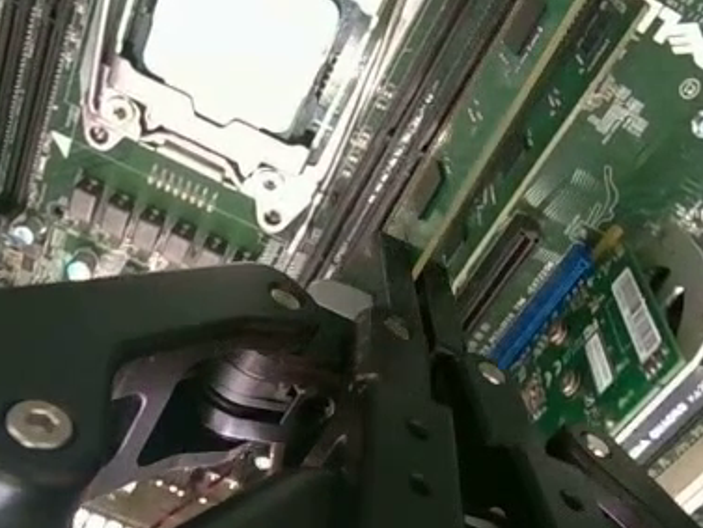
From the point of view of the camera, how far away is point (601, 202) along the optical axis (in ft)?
0.705

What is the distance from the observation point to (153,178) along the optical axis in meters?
0.225

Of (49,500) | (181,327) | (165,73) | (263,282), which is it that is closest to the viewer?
(49,500)

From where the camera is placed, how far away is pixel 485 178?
20.4 cm

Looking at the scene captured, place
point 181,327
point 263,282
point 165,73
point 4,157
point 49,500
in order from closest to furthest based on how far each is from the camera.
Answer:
point 49,500, point 181,327, point 263,282, point 165,73, point 4,157

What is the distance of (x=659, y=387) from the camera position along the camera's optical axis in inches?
6.25

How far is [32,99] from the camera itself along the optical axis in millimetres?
214

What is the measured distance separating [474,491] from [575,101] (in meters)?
0.102

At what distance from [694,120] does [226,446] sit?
158 millimetres

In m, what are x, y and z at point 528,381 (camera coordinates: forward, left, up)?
(0.215, -0.052, -0.035)

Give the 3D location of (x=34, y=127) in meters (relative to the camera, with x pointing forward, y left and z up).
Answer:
(0.218, 0.093, 0.040)

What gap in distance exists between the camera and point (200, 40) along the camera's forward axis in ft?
0.643

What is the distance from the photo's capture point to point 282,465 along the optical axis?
111mm

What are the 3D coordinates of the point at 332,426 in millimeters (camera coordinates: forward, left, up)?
(107, 3, -24)

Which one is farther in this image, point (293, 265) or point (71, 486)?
point (293, 265)

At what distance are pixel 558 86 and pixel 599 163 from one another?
3.4cm

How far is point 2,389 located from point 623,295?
0.155m

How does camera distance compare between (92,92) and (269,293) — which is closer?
(269,293)

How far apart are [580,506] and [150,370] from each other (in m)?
0.059

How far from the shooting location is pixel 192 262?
0.776 feet

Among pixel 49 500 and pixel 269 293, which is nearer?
pixel 49 500

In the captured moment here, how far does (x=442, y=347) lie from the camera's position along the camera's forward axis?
13.4cm

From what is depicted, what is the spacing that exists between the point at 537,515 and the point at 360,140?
140mm
